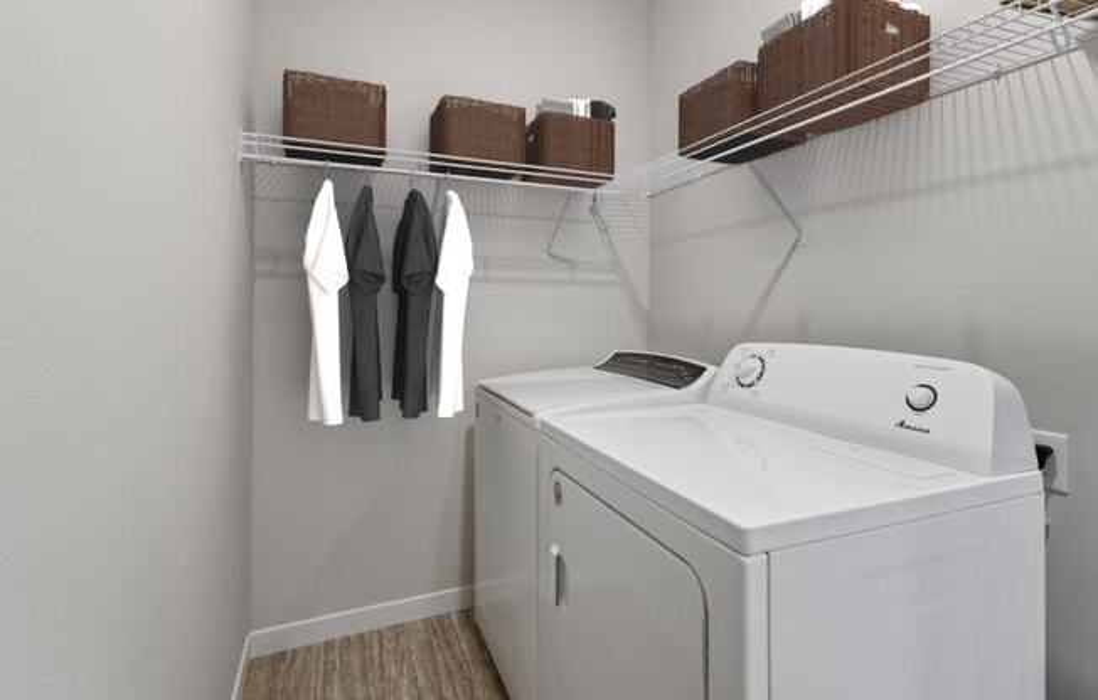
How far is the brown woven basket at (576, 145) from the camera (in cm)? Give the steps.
Edge pixels: (526, 150), (615, 150)
Real size ≈ 34.0 cm
Apparent size = 615 - 526 = 89 px
Focal length ≈ 530 px
Depth = focal length × real size / apparent size = 530 × 34.0 / 89 = 202.5 cm
